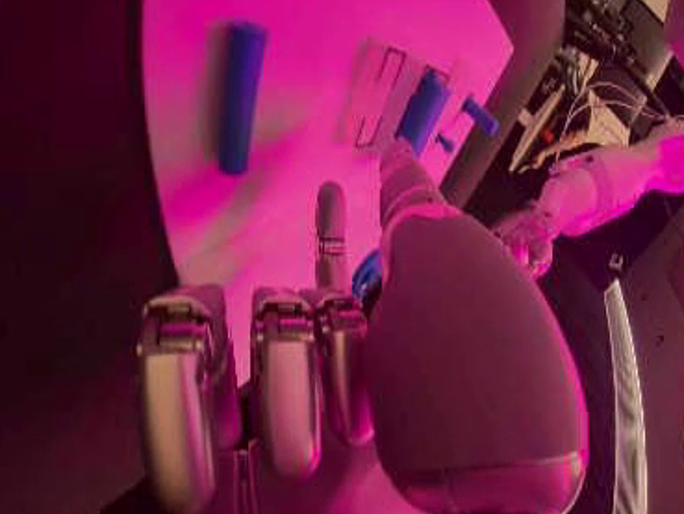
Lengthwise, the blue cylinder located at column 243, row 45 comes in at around 49 mm.
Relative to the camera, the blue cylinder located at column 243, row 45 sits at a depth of 65 mm.
